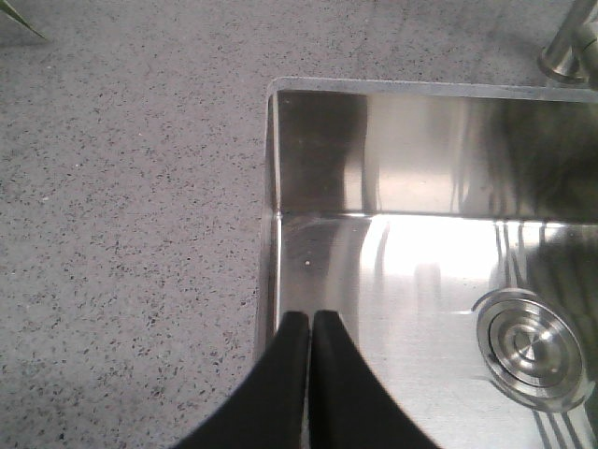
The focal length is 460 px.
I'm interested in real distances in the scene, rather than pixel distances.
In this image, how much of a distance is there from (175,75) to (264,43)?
0.098 meters

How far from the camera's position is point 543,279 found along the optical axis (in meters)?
0.545

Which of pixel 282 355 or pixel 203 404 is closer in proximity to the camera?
pixel 282 355

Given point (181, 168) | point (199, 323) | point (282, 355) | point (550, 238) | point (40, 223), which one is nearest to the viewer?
point (282, 355)

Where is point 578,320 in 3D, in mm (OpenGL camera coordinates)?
(324, -129, -517)

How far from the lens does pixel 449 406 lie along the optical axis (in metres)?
0.454

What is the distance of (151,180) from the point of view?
0.348m

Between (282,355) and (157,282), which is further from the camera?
(157,282)

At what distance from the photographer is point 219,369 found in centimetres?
26.7

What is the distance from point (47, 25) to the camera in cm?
45.6

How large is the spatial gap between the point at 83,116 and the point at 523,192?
483 millimetres

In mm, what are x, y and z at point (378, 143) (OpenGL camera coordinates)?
(96, 65, -487)

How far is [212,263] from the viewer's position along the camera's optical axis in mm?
308

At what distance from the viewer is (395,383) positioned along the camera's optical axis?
0.462 metres

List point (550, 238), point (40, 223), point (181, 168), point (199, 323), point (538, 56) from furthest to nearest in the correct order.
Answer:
point (550, 238) > point (538, 56) > point (181, 168) > point (40, 223) > point (199, 323)

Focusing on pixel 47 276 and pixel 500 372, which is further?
pixel 500 372

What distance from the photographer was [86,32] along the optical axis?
45.3 centimetres

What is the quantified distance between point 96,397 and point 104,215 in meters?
0.124

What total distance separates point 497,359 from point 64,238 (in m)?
0.431

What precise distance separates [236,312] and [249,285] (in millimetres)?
20

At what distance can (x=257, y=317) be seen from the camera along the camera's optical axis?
28.7cm

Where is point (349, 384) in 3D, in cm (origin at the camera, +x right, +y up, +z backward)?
(1.1, -3.1, -8.0)

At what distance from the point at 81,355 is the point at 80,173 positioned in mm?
142
